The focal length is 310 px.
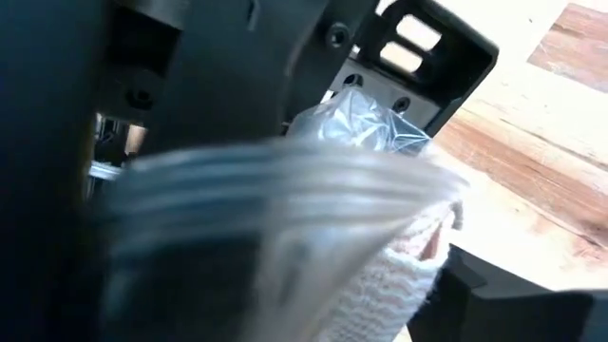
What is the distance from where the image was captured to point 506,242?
0.802 ft

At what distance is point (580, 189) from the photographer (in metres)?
0.216

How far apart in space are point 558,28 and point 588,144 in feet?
0.278

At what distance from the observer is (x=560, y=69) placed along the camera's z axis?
0.215m

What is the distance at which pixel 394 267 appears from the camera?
0.214 ft

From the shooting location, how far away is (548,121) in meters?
0.222

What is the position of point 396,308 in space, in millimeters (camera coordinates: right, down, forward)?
(19, 30, 67)

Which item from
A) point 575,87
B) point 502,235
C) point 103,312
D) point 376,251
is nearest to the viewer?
point 103,312

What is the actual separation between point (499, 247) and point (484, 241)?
0.037ft

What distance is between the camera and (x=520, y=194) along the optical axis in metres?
0.236

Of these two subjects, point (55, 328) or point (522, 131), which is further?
point (522, 131)

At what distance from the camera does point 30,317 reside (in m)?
0.036

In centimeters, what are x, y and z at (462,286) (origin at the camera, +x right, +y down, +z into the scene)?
(3.0, 2.2, 6.0)

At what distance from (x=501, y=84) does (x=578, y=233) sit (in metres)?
0.122

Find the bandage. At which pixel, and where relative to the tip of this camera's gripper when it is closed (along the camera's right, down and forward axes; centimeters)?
(404, 275), offset (1.0, 0.4, -4.3)

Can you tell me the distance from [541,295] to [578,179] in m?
0.236

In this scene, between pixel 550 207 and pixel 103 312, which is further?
pixel 550 207

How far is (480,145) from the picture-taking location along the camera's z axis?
0.815 feet
